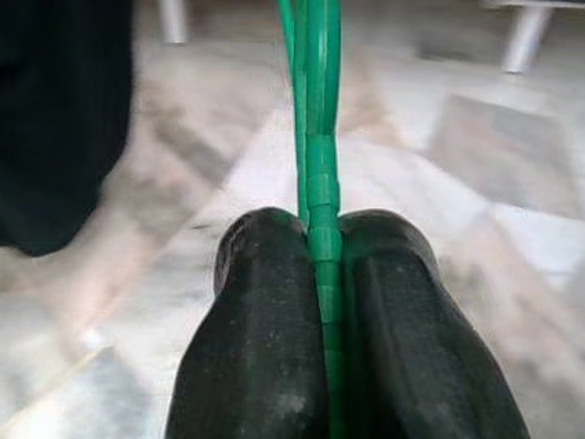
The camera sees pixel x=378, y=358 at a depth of 6 cm.
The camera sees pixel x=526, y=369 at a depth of 83 cm.
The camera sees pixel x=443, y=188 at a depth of 102 cm.
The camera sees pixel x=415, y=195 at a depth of 101 cm.
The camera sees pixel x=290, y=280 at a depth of 7 cm.
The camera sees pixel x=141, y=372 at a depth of 81 cm.
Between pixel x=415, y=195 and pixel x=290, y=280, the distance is 97 cm.
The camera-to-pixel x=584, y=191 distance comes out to 102 cm.
